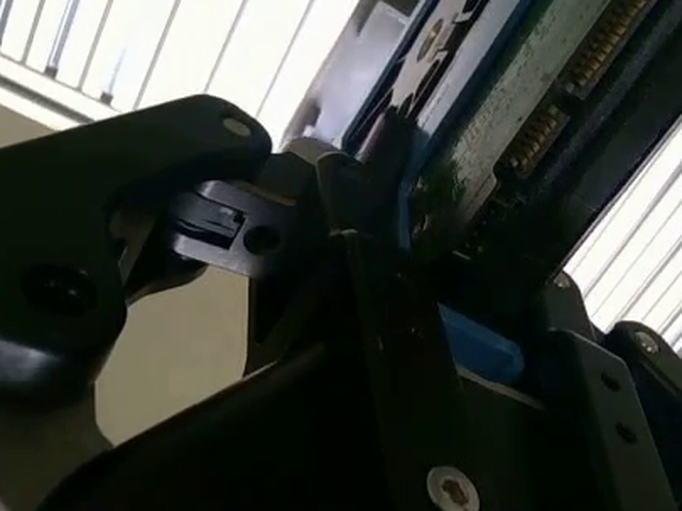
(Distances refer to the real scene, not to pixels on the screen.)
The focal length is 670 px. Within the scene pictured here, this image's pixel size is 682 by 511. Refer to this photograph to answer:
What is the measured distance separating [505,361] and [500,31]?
0.201ft

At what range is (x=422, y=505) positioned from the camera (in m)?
0.065

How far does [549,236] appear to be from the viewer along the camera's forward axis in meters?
0.112

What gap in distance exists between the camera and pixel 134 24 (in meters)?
0.469

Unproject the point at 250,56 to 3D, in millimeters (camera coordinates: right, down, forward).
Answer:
(-63, -140, 470)

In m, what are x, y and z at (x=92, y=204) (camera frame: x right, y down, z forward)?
(-0.031, -0.006, 0.086)

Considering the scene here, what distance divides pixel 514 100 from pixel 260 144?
4.4 cm

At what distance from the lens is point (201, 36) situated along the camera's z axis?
46.7 centimetres

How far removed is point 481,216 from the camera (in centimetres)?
11.2

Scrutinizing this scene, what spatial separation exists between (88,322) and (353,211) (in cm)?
5.2

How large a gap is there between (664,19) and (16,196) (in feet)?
0.305

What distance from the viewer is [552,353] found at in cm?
10.4

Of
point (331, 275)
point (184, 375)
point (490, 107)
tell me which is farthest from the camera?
point (184, 375)

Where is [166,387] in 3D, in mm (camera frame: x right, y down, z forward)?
(-412, 311, 1670)

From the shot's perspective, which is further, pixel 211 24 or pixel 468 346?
pixel 211 24

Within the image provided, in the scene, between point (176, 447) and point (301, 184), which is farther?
point (301, 184)

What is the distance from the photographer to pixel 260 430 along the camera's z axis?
0.247 feet

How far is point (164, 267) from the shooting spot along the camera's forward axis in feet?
0.355

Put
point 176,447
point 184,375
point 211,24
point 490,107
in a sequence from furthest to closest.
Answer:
point 184,375
point 211,24
point 490,107
point 176,447

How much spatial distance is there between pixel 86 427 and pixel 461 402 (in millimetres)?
41

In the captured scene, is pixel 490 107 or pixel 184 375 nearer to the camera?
pixel 490 107

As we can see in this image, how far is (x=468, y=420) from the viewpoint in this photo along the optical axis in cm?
7.8

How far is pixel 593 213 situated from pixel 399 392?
52 mm
